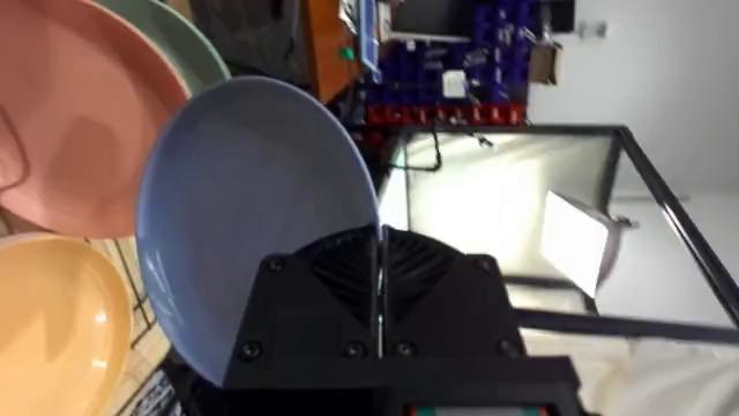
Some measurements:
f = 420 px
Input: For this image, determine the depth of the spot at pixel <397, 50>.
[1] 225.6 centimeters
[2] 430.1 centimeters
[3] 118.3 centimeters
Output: [2]
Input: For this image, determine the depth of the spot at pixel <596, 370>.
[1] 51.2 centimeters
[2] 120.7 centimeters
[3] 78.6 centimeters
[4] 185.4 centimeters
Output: [2]
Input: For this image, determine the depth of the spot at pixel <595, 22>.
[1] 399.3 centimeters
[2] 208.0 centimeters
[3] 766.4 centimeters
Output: [1]
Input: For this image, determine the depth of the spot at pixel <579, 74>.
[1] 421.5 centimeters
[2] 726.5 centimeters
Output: [1]
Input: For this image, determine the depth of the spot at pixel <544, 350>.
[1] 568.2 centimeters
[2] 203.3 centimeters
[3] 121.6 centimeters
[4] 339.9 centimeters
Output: [3]
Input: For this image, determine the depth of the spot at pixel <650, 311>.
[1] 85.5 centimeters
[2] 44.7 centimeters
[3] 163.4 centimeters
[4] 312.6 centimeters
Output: [4]
